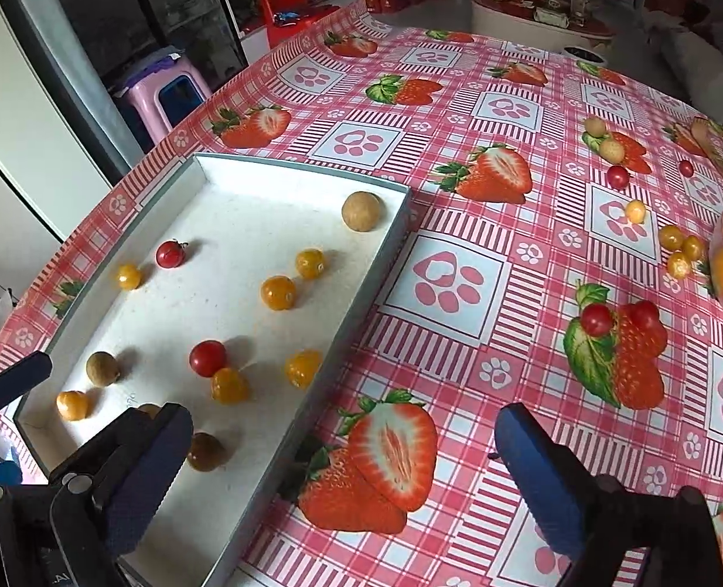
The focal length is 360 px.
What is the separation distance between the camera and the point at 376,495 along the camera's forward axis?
0.17m

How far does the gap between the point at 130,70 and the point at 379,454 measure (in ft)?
5.24

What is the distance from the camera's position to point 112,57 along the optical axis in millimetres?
1030

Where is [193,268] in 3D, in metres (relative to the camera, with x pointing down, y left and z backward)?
(-0.021, 0.132, -0.261)

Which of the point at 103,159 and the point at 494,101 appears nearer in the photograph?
the point at 494,101

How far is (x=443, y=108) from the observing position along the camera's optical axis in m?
0.35

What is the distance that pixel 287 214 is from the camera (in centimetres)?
27.7

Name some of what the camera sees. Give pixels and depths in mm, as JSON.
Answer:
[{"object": "pink strawberry-print tablecloth", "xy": [468, 279], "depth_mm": 231}]

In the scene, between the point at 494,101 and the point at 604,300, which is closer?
the point at 604,300

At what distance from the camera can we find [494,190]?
27.0 centimetres

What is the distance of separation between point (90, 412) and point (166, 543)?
117 millimetres

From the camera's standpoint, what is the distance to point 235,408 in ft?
0.65

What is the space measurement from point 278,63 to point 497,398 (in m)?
0.44

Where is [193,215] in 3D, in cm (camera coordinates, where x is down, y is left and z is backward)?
(-7.1, 15.0, -29.4)

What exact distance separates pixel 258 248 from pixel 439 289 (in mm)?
135

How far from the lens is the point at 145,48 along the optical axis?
1.15 meters

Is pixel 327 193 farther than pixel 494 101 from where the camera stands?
No

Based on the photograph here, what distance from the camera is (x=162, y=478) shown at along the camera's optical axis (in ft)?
0.24
